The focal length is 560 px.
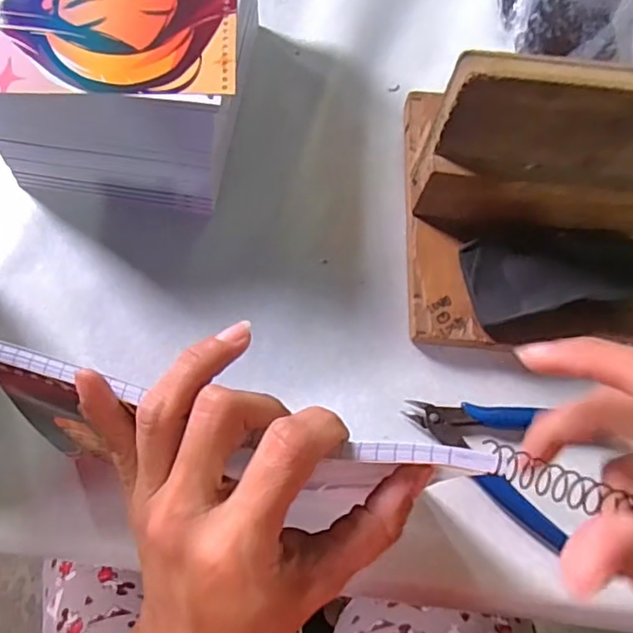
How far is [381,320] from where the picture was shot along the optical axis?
37.7 cm

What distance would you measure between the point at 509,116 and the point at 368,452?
0.715 feet

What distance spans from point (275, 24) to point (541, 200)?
275mm

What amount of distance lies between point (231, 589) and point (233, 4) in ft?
1.030

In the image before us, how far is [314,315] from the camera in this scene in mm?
371

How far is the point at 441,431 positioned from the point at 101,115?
275 millimetres

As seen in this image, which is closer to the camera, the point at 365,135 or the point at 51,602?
the point at 365,135

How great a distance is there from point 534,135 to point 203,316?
23.0 centimetres

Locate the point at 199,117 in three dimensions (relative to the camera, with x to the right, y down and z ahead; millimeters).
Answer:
(-68, -114, 309)

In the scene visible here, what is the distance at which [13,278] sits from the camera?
1.179ft

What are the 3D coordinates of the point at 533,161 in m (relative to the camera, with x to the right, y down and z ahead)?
(0.132, -0.096, 0.353)

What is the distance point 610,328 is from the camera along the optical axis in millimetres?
365

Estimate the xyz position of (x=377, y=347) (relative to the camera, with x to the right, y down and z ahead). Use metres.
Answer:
(0.038, 0.019, 0.371)

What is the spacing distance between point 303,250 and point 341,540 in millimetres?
222

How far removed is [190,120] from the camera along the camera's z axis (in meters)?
0.310

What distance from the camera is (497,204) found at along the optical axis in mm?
362

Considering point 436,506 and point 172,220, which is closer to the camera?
point 436,506

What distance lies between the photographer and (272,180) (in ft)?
1.331

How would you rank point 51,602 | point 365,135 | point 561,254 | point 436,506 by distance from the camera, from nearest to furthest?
point 436,506 → point 561,254 → point 365,135 → point 51,602

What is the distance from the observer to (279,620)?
0.652ft

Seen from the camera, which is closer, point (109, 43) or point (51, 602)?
point (109, 43)

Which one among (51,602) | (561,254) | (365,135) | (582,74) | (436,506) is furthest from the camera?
(51,602)

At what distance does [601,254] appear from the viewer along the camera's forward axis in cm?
38.0
